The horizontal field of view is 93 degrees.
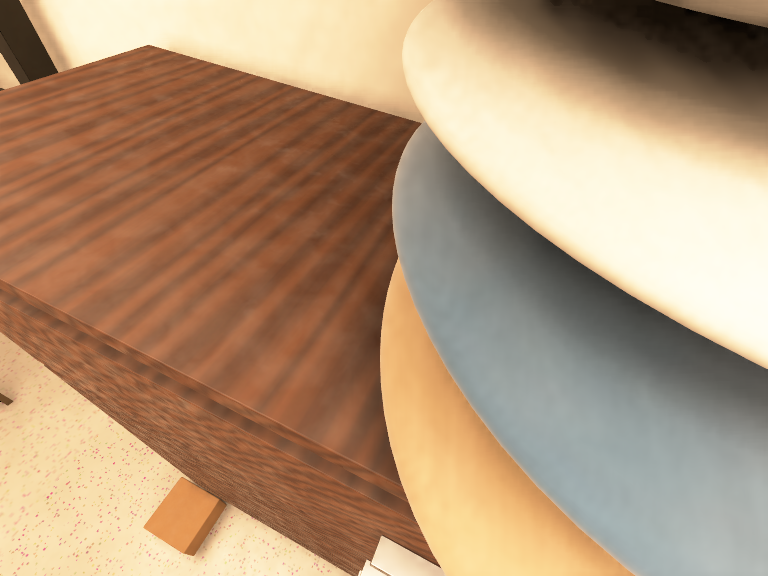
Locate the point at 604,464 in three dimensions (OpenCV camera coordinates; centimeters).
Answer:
(9.8, 7.9, 16.1)

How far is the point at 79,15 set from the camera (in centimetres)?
91.0

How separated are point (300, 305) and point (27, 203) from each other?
1.273ft

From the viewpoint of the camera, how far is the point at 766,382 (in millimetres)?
178

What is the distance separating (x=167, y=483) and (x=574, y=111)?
2.227 metres

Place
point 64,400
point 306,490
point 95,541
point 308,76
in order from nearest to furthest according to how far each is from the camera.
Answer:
point 306,490 < point 308,76 < point 95,541 < point 64,400

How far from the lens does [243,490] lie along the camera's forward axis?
0.890 metres

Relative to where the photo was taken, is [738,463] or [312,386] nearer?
[738,463]

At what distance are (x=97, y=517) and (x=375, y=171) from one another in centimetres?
209.8

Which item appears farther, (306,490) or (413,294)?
(306,490)

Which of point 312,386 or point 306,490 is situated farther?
point 306,490

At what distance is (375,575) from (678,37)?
944 mm

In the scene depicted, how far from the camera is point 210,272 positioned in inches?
16.14

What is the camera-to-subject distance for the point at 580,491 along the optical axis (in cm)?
15.9

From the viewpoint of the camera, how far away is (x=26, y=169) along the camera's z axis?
502 mm

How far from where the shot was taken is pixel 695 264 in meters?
0.124

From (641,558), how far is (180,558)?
2.061 meters

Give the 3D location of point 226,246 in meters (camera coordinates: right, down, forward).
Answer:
(-0.191, -0.050, 0.438)

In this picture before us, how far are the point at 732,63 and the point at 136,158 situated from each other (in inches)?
25.99

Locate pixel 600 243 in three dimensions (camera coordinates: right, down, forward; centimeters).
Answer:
(8.1, -1.7, 13.6)

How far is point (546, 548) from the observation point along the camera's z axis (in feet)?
0.681

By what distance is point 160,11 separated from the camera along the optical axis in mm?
808

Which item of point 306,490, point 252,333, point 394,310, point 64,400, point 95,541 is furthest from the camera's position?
point 64,400
